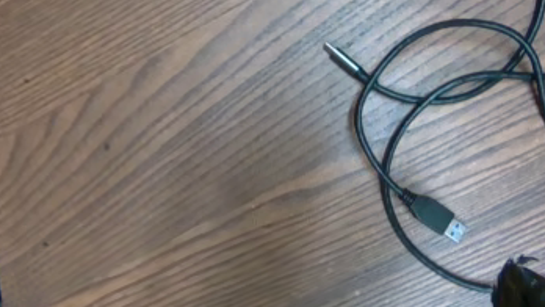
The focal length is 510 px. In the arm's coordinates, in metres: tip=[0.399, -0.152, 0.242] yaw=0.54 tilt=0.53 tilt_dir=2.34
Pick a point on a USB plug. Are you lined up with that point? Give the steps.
USB plug: pixel (431, 213)
Where the gripper would land: (301, 181)
Error right in the image: about 0.082 m
Error up in the image: about -0.019 m
Image right, in the arm's axes = (cos(yaw), sin(yaw)) = (cos(0.54), sin(0.54)) = (0.858, 0.514)
Image up, in the arm's axes = (-sin(yaw), cos(yaw)) = (-0.514, 0.858)
Move = error right * image right + error up * image up = 0.082 * (0.858, 0.514) + (-0.019) * (-0.514, 0.858) = (0.080, 0.026) m
New position = tip + move = (0.399, -0.152) + (0.080, 0.026) = (0.479, -0.126) m
Length of the move = sqrt(0.080^2 + 0.026^2) = 0.084 m
Lined up (within 0.02 m)? 0.084 >= 0.02, so no
